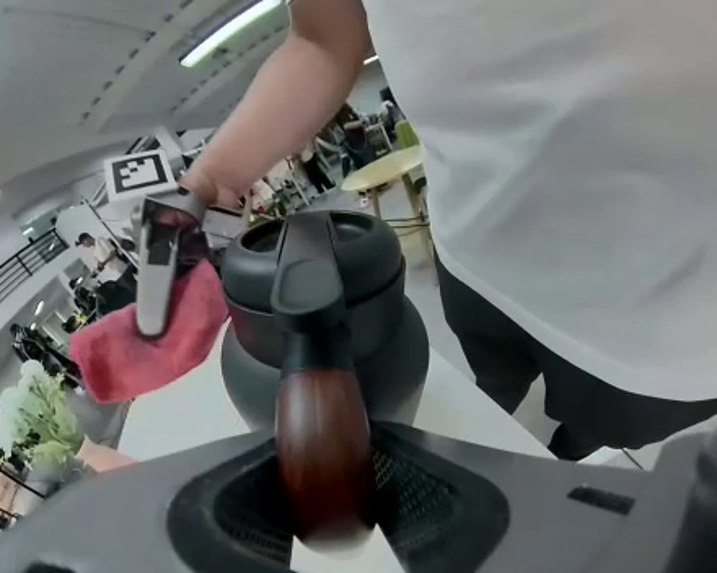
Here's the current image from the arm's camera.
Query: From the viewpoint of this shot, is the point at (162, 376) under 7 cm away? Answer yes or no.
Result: no
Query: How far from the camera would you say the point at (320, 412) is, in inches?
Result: approximately 2.7 in
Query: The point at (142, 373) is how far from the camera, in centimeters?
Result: approximately 13.5 cm
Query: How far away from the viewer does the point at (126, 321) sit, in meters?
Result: approximately 0.144 m
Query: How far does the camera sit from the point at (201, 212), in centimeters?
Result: approximately 20.7 cm
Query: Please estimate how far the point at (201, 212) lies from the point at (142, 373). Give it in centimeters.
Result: approximately 15.6 cm
